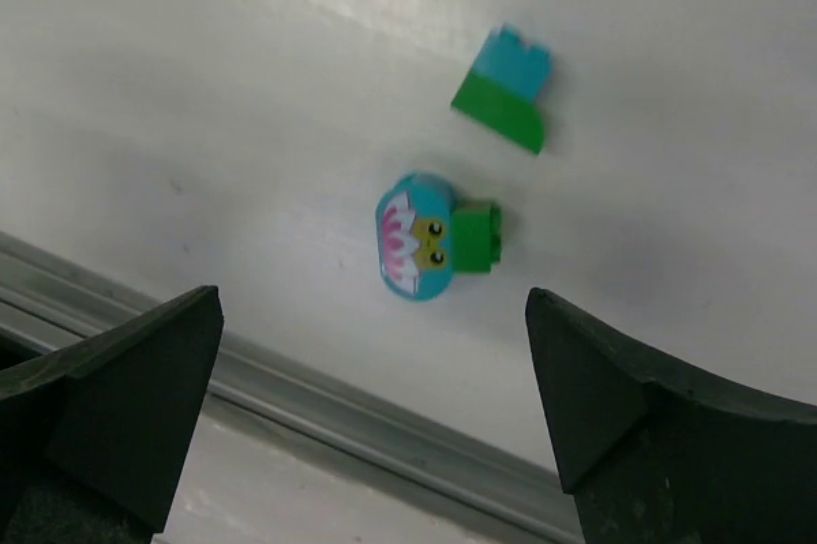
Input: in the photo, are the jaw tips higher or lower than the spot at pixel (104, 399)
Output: higher
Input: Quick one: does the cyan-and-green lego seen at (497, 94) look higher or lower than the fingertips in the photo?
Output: higher
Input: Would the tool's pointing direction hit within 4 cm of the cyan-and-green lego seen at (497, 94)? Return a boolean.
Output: false
